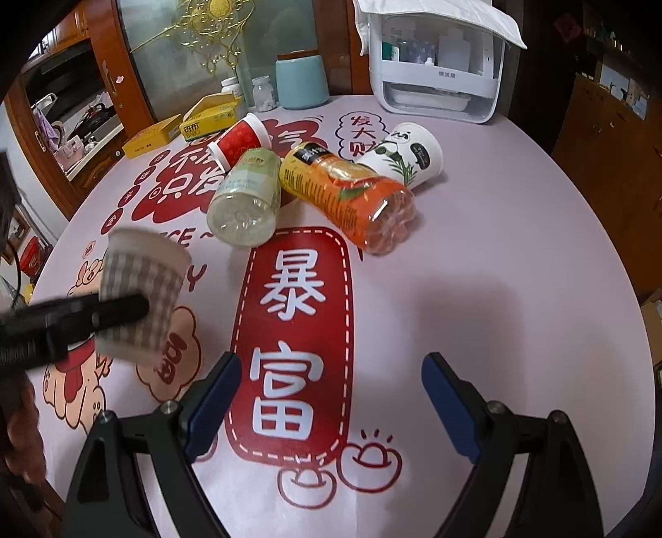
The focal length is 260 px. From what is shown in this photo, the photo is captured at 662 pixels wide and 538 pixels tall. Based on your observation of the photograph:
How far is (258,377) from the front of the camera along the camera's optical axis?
17.2 cm

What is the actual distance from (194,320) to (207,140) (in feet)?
1.376

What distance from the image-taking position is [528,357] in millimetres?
158

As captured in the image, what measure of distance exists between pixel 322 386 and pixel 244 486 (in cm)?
9.8

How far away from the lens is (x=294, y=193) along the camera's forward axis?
0.243m

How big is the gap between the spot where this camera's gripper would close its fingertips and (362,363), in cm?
5.2

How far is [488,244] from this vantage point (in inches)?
8.70

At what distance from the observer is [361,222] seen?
0.590 feet

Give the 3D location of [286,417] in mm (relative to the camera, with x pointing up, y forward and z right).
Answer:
(-92, 156, -32)

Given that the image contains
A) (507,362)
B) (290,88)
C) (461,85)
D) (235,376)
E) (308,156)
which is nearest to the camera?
(235,376)

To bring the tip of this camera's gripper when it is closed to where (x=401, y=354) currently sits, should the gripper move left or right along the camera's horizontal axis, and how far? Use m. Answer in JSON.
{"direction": "right", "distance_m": 0.049}

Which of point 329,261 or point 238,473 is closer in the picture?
point 238,473

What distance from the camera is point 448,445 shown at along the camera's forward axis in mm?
135

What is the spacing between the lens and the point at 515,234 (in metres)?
0.226

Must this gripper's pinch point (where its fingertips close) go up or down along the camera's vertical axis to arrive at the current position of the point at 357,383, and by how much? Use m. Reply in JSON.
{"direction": "down", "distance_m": 0.032}

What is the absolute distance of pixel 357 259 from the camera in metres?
0.222

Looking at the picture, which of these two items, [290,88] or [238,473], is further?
[290,88]

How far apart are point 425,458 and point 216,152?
1.304 feet

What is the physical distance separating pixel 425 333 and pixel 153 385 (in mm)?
234

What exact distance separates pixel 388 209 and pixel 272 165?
14.3cm

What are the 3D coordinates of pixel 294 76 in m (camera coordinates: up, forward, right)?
(0.420, 0.378, -0.076)

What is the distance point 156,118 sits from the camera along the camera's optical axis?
51.2cm

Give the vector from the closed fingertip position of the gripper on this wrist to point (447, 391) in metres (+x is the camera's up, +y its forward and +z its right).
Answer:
(-0.005, -0.043, 0.045)

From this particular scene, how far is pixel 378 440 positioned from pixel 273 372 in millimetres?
89

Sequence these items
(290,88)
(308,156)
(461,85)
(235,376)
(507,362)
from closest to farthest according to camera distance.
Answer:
1. (235,376)
2. (507,362)
3. (308,156)
4. (461,85)
5. (290,88)

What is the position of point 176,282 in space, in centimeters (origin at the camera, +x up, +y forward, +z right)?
(0.2, 14.8, -10.5)

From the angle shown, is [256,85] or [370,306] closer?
[370,306]
